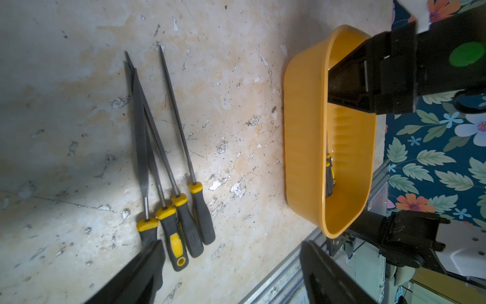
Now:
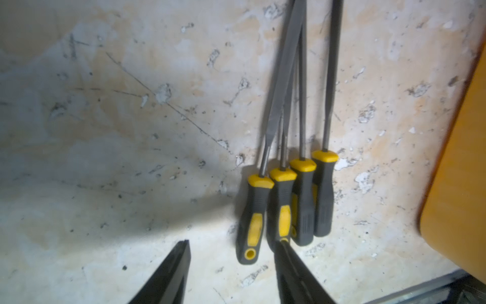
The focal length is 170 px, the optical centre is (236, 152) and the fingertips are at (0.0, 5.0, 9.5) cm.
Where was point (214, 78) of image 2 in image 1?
[78, 163]
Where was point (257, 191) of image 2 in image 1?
[144, 234]
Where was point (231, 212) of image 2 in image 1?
[131, 255]
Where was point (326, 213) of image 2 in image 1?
[207, 226]
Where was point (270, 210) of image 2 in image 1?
[166, 240]
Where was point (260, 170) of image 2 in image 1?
[145, 216]
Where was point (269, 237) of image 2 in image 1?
[171, 260]
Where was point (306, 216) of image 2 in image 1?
[191, 235]
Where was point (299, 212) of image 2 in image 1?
[185, 234]
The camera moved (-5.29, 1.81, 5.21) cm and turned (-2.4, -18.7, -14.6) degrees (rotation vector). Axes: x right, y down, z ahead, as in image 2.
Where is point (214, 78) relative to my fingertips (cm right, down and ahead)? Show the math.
In image 1: (78, 163)
Lens distortion: small
With the camera's turn undone = (78, 163) rotated by (2.4, 18.7, 14.6) degrees = (161, 128)
Parallax in x = 161 - 214 = -53 px
Pixels from centre = 161 - 236 = -75 px
Depth = (focal length * move right - pixels from centre * move ahead) / parallax = (170 * (-5.29) - (-75) * 5.21) / (-53) = (-899.3 - (-390.75)) / (-53) = -508.55 / (-53) = 9.6 cm
Right of the camera ~ -1.2 cm
Down from the camera ~ -3.9 cm
Offset = (right, down, depth) - fingertips = (-1.2, -3.9, 9.6) - (0.0, 5.0, 9.5) = (-1.2, -8.9, 0.1) cm
Between the fingers? no
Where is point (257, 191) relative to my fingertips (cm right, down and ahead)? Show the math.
In image 1: (144, 234)
Lens distortion: small
With the camera's turn undone = (144, 234) rotated by (2.4, 18.7, 14.6) degrees = (193, 200)
Parallax in x = 193 - 257 = -64 px
Pixels from centre = 193 - 236 = -43 px
Depth = (focal length * move right - pixels from centre * move ahead) / parallax = (170 * (-5.29) - (-43) * 5.21) / (-64) = (-899.3 - (-224.03)) / (-64) = -675.27 / (-64) = 10.6 cm
Right of the camera ~ 1.3 cm
Down from the camera ~ 2.2 cm
Offset = (right, down, depth) - fingertips = (1.3, 2.2, 10.6) - (0.0, 5.0, 9.5) = (1.3, -2.8, 1.1) cm
Between the fingers? no
